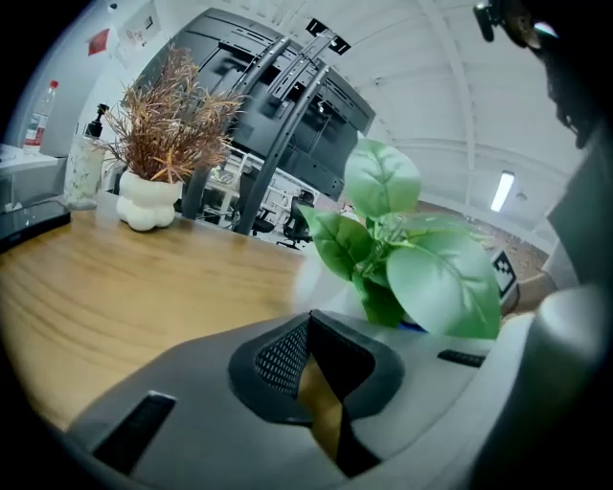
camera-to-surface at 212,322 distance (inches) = 4.3
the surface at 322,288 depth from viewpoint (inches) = 11.2
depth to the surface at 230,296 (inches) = 6.0
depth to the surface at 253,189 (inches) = 18.8
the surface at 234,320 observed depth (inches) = 4.9
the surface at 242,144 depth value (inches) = 17.9
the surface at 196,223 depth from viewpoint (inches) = 11.1
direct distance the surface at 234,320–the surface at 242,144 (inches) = 22.9
